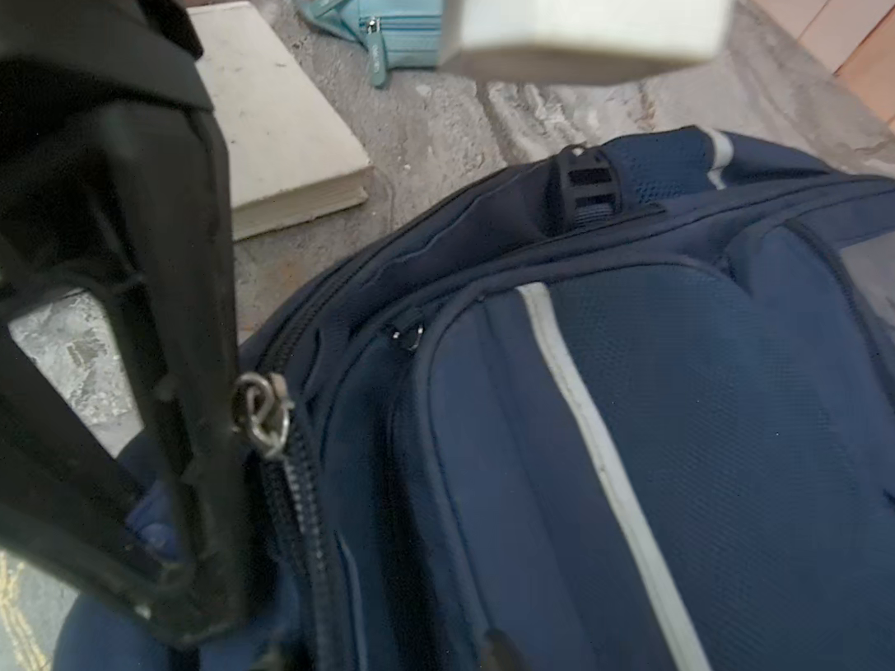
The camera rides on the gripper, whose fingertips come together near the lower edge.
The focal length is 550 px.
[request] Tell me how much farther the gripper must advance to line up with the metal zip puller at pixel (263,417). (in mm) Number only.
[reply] 15
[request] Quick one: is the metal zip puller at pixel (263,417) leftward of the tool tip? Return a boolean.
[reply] True
